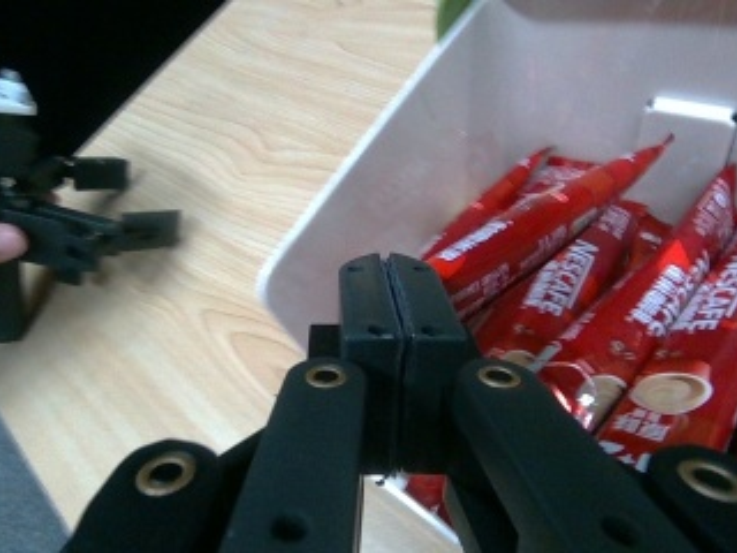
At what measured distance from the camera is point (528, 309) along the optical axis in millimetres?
162

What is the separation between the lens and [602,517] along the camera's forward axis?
5.2 cm

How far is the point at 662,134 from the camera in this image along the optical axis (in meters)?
0.175

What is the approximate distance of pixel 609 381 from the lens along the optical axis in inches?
5.06

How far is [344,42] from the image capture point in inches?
15.15

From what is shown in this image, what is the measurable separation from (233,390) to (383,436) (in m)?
0.186

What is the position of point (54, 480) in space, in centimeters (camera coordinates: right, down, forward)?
(-17.1, 11.1, 25.8)

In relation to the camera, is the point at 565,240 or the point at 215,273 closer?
the point at 565,240

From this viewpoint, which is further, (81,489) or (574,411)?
(81,489)

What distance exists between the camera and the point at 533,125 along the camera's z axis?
0.203 m

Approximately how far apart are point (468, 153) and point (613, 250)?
0.062 metres

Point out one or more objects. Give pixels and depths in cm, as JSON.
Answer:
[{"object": "white box", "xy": [388, 173], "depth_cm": 16.1}, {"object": "red coffee stick", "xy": [546, 231], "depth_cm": 16.9}]

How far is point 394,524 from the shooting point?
0.199 metres

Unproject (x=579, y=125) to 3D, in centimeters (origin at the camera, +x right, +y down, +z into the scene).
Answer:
(7.9, -5.7, 19.3)

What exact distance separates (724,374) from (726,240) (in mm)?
64

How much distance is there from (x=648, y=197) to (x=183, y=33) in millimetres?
597

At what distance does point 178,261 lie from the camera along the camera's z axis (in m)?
0.317
